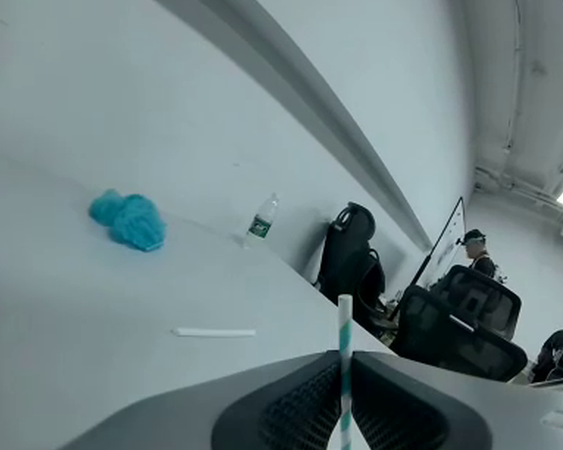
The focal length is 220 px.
Question: Which object, pixel (500, 246) or pixel (471, 131), has more distance to the camera?
1. pixel (500, 246)
2. pixel (471, 131)
Answer: 1

Question: So how far away from us is pixel (237, 346) in this picture?
1. 12.3 in
2. 3.9 in
3. 6.9 in
Answer: 1

Question: Camera distance of pixel (213, 124)?
1. 62.0 in
2. 17.8 in
3. 115.5 in
4. 33.3 in
Answer: 4

